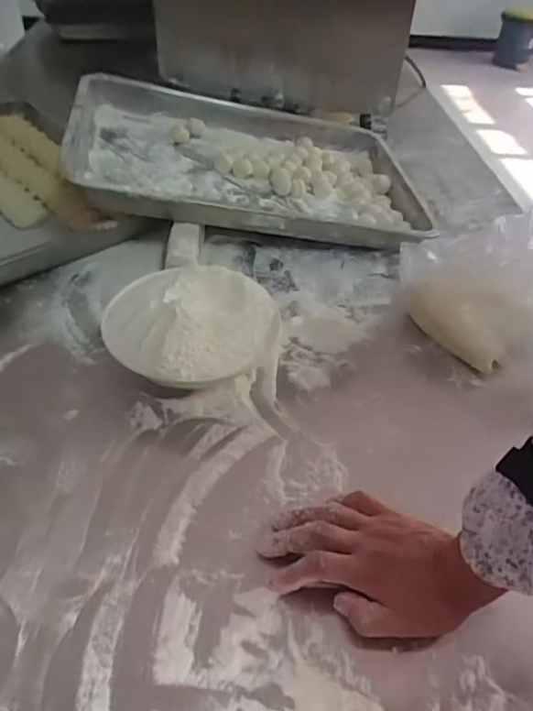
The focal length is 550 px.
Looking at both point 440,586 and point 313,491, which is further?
point 313,491

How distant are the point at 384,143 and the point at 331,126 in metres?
0.102

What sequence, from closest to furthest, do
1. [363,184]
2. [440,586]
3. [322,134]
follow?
[440,586], [363,184], [322,134]

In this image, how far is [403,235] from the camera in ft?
2.443

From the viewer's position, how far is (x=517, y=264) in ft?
1.930

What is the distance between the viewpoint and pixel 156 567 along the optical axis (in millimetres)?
417

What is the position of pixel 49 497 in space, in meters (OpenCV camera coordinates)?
(-0.182, 0.119, 0.460)

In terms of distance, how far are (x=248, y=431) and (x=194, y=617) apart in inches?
6.95

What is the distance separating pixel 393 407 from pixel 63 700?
0.375 meters

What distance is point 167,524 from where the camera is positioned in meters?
0.443

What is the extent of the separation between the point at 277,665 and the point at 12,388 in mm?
360

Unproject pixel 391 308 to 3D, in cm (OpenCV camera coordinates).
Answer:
(15.3, -5.8, 67.1)

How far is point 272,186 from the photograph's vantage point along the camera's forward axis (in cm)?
83.8

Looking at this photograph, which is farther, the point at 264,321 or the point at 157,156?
the point at 157,156

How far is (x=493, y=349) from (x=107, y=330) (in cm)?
40.3

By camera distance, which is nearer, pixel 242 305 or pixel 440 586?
pixel 440 586

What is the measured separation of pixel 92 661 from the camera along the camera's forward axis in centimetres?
36.7

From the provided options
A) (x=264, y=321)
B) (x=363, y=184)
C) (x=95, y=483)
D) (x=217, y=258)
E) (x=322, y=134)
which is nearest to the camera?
(x=95, y=483)

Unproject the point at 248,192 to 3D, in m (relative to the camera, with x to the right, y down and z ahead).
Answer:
(-0.026, -0.240, 0.808)

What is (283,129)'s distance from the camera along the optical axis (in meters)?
0.973

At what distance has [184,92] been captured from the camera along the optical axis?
0.920 metres

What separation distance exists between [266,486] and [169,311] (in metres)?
0.188

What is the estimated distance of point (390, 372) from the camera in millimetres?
600
